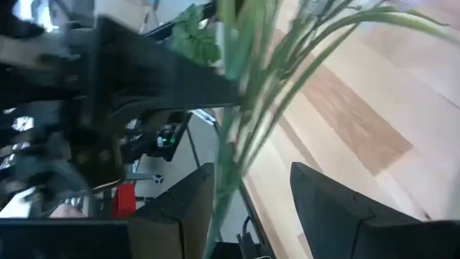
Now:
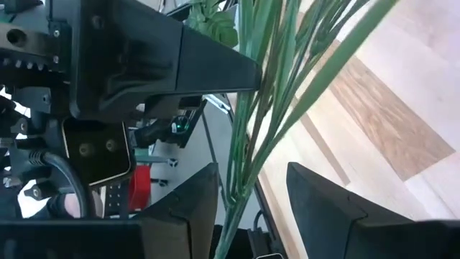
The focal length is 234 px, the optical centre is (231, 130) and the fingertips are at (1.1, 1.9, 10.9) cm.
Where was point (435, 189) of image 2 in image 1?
[401, 183]
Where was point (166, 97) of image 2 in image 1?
[160, 111]
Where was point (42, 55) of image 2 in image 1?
[59, 74]
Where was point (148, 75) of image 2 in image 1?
[149, 91]
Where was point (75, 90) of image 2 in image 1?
[88, 103]
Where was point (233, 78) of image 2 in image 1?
[219, 95]
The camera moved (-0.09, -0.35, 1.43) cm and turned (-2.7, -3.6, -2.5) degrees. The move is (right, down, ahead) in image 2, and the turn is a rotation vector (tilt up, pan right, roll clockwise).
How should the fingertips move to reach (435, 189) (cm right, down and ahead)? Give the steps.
In image 1: (401, 183)
Lens distortion: small
Corrected for the turn = (401, 183) rotated by (2.7, 3.6, 2.5) degrees = (420, 182)
Shift in x = 420 - 435 = -15 px
Pixels from centre = 420 - 231 = 189 px
Depth = (focal length * move right - pixels from centre * move ahead) / shift = (234 * (-0.09) - 189 * 1.43) / (-15) = (-21.06 - 270.27) / (-15) = -291.33 / (-15) = 19.4 cm
Right of the camera ~ 17.1 cm
Down from the camera ~ 5.0 cm
From the fingertips = (right, down, depth) - fingertips = (17.1, 5.0, 19.4) - (1.1, 1.9, 10.9) = (16.0, 3.1, 8.5) cm
Is that point where the fingertips would close? no
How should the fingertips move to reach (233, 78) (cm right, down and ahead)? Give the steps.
In image 1: (219, 95)
Lens distortion: small
Corrected for the turn = (219, 95) rotated by (2.7, 3.6, 2.5) degrees = (235, 84)
Shift in y = 84 - 78 = 6 px, too small to triangulate
Estimated depth ~ 10.1 cm
Right of the camera = (x - centre x) * depth / focal length = (233 - 231) * 10.1 / 234 = 0.1 cm
Down from the camera = (y - centre y) * depth / focal length = (78 - 130) * 10.1 / 234 = -2.2 cm
From the fingertips = (right, down, depth) - fingertips = (0.1, -2.2, 10.1) - (1.1, 1.9, 10.9) = (-1.0, -4.1, -0.8) cm
Is that point where the fingertips would close? no
